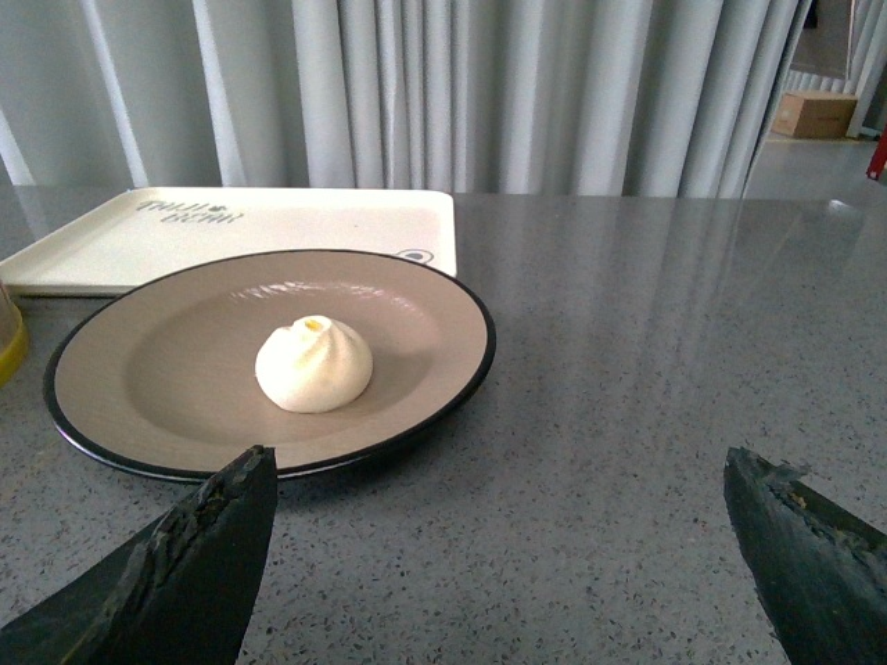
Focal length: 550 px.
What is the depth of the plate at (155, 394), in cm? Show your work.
Actual size ≈ 21.0 cm
Edges: (47, 371), (493, 358)
Size in pixels = √((493 − 47)² + (371 − 358)²) = 446 px
Distance from the camera = focal length × actual size ÷ size in pixels = 550 × 21.0 ÷ 446 = 25.9 cm
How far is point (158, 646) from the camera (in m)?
0.066
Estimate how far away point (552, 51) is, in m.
0.628
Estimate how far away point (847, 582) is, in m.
0.072
